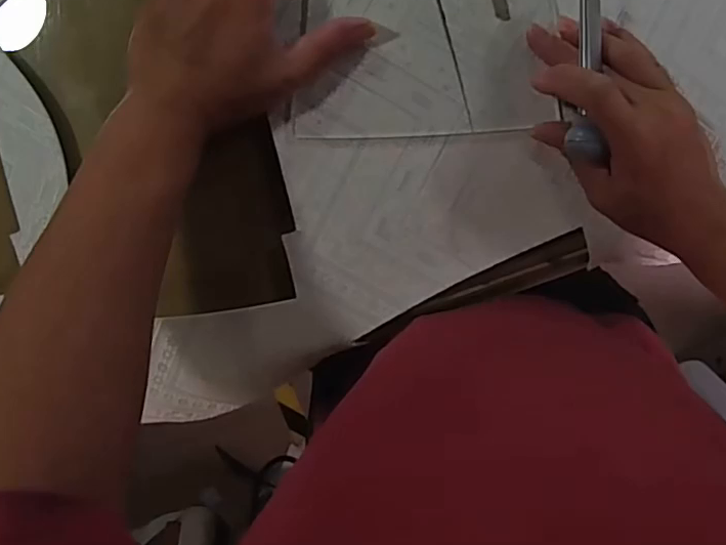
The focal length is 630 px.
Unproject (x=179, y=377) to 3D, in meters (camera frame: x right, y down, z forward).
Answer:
(-0.125, 0.070, 0.409)

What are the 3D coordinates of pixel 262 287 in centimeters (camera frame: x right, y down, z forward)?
(-6.4, 0.9, 39.6)

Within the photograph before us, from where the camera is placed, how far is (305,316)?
39.6cm

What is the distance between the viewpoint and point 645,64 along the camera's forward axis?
32.2 centimetres

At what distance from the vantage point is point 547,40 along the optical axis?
0.338 m

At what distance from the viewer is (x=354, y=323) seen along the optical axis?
393 mm

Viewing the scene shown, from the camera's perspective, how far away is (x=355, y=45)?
351 mm

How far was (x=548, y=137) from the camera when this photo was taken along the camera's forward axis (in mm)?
364

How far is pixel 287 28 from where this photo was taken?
357 mm

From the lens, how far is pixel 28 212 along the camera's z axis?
384 mm

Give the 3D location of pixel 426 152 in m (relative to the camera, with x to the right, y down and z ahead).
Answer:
(0.038, -0.073, 0.374)

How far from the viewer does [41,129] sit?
1.220 feet
